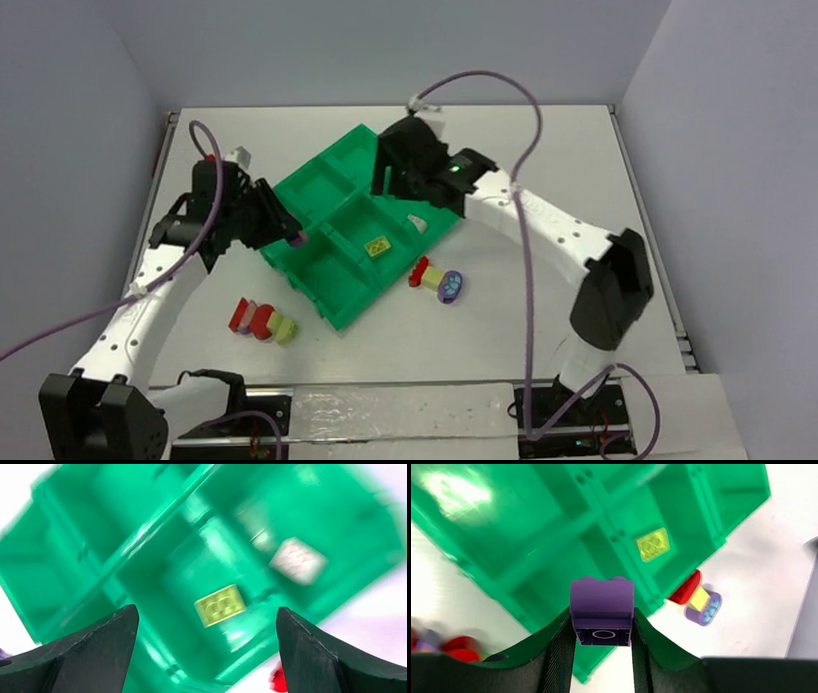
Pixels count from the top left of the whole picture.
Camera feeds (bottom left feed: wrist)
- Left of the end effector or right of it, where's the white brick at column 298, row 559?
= right
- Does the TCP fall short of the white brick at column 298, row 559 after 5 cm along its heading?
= yes
